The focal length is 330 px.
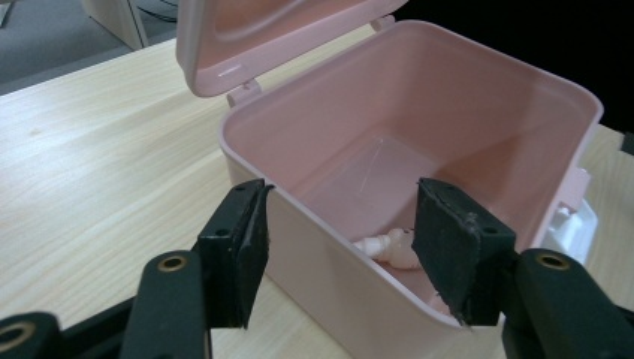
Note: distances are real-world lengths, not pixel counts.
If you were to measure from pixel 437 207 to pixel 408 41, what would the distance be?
0.23 metres

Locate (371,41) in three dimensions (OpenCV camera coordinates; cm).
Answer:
(4.1, -10.5, 24.5)

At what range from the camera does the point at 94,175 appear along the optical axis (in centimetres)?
29.6

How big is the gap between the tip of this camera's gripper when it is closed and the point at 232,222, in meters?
0.05

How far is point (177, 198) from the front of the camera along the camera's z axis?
0.29 m

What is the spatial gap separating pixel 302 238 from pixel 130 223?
0.617 ft

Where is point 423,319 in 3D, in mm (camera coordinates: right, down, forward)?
(37, 48, 112)

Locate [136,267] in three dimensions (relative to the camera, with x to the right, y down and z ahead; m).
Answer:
(-0.137, 0.066, 0.244)

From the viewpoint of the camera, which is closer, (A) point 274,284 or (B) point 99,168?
(A) point 274,284

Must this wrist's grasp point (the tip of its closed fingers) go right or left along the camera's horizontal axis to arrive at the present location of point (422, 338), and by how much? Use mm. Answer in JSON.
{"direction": "right", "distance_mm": 32}

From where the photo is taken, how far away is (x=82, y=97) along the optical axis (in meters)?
0.37

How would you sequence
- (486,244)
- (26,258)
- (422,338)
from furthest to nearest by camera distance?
(26,258), (422,338), (486,244)

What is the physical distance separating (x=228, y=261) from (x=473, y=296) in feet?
0.18

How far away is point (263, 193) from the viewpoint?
0.318 feet

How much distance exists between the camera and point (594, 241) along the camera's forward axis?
30.1 centimetres

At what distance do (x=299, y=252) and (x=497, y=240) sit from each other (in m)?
0.11

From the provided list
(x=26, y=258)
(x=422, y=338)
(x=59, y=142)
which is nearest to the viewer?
(x=422, y=338)

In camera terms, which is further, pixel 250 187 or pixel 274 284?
pixel 274 284

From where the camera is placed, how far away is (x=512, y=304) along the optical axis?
67 mm

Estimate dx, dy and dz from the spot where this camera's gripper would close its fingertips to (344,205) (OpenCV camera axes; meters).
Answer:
(0.015, 0.016, 0.183)

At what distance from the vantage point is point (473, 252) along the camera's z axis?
0.235ft

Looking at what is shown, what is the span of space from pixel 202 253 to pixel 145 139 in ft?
1.01

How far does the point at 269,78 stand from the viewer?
42.6 cm

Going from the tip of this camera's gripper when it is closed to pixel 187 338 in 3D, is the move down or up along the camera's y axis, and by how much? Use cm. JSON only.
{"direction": "down", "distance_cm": 1.6}

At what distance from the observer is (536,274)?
61 millimetres

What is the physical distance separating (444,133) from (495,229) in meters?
0.26

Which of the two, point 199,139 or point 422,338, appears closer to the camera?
point 422,338
